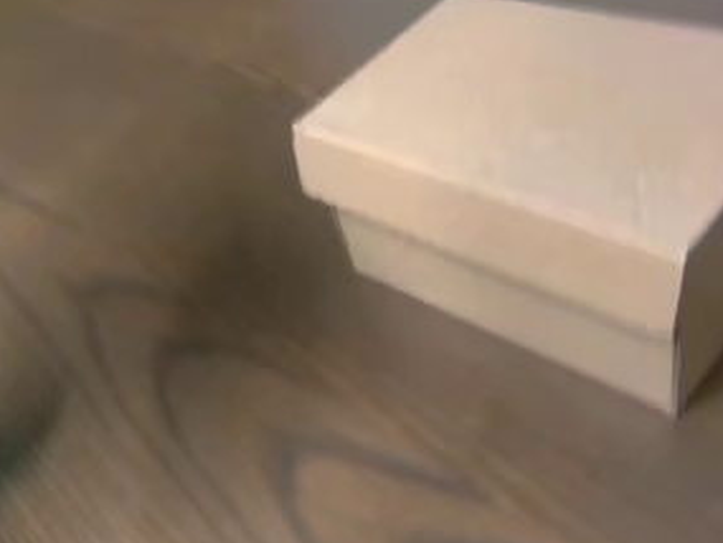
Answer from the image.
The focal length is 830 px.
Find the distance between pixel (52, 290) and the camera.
approximately 547mm
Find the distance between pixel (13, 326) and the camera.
approximately 532mm
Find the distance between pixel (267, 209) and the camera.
approximately 546mm
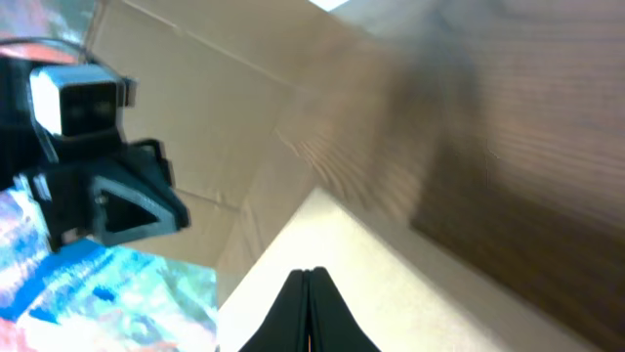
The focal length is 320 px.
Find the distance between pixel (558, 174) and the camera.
approximately 193mm
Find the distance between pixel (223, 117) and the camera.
approximately 855mm
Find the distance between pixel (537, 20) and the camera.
approximately 240mm
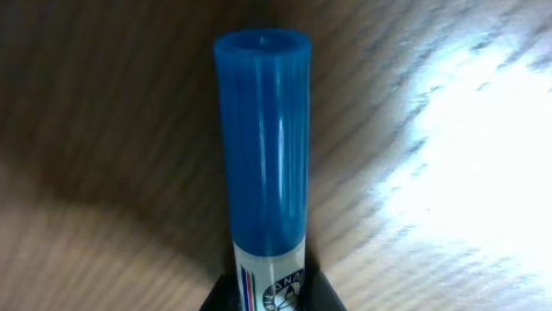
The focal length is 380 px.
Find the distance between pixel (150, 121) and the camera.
approximately 74mm
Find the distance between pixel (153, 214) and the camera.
approximately 88mm
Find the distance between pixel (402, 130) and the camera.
approximately 71mm
